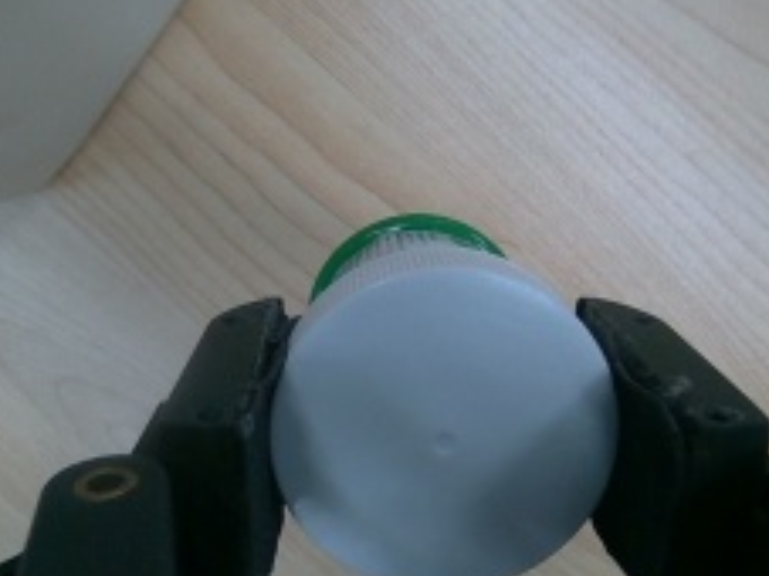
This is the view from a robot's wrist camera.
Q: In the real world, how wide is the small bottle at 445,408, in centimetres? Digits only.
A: 4.0
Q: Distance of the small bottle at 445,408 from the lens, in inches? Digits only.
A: 3.3
